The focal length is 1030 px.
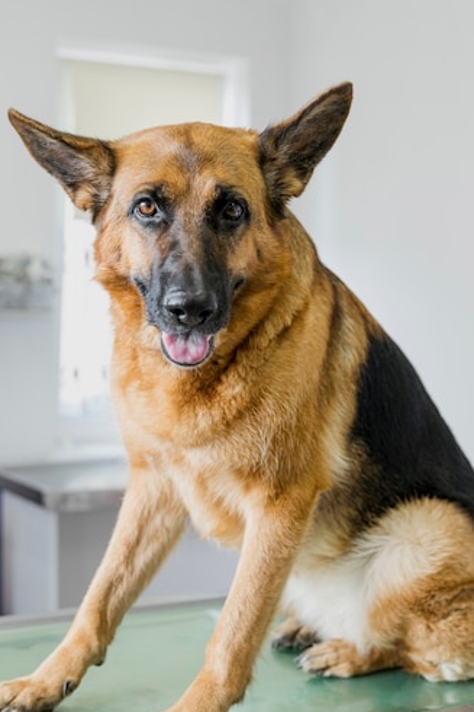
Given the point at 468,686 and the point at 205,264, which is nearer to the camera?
the point at 205,264

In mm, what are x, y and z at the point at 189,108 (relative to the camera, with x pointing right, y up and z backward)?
(-175, 905, -3746)

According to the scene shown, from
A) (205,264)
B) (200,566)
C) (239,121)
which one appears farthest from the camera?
(239,121)

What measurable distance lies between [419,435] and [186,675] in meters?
0.48

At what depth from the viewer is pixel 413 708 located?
131cm

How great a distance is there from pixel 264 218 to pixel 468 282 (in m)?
1.75

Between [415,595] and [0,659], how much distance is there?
63 centimetres

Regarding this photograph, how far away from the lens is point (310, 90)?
3.70 m

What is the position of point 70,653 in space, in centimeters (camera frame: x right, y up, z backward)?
(-21, -38, -130)

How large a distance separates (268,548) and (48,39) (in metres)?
2.56

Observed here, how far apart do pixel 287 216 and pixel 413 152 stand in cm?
191

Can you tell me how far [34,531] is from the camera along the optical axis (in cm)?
314

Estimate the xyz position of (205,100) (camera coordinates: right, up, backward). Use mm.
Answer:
(-118, 942, -3787)

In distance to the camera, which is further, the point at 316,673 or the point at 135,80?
the point at 135,80

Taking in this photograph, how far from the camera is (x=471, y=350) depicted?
2880 mm

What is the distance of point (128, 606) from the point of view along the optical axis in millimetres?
1389

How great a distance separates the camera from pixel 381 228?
10.8 ft

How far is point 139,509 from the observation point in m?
1.41

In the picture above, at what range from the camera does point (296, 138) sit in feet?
4.10

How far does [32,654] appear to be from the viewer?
5.12 ft

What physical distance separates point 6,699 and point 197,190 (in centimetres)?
66

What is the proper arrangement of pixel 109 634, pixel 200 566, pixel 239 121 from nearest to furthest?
pixel 109 634
pixel 200 566
pixel 239 121

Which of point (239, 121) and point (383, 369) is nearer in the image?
point (383, 369)
